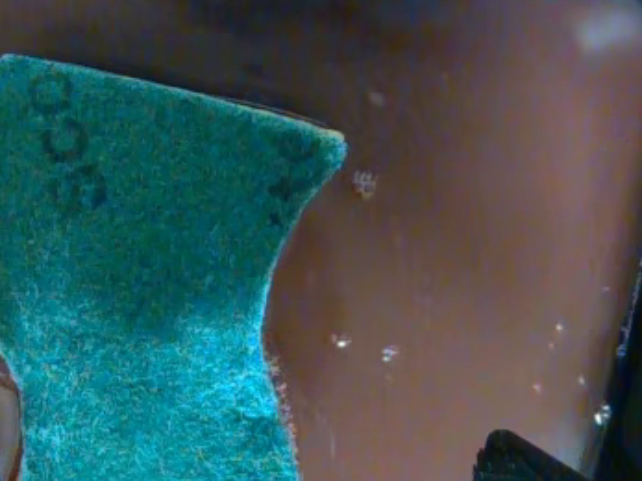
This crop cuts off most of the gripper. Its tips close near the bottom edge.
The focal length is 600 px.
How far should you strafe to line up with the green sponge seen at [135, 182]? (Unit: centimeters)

Probably 1.7 cm left.

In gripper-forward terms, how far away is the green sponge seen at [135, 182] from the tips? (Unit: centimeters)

Estimated 3.1 cm.

